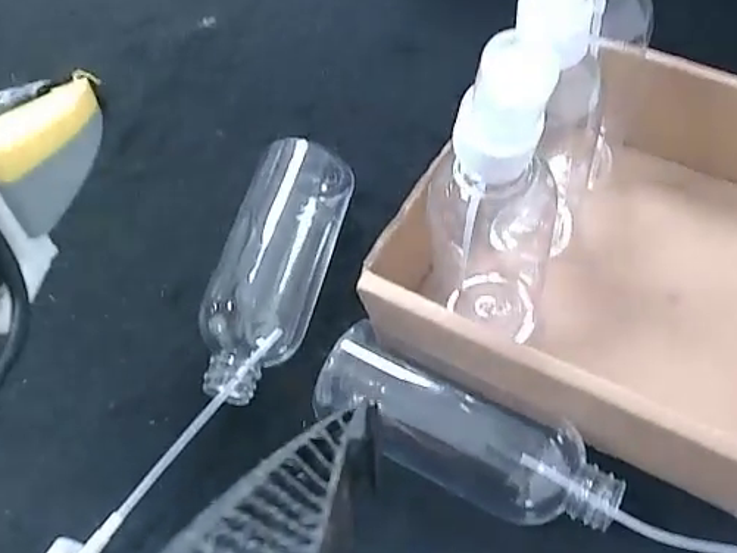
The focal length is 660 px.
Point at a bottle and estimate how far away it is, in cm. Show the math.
Pixel: (452, 439)
Edge pixels: (324, 363), (598, 507)
Apparent size = sqrt((598 - 324)^2 + (507 - 363)^2) = 310 px
Actual size: about 11.4 cm
Distance from the camera = focal length * actual size / apparent size = 660 * 11.4 / 310 = 24.3 cm
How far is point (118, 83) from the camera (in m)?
0.369
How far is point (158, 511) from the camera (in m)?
0.261
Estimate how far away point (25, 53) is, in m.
0.385
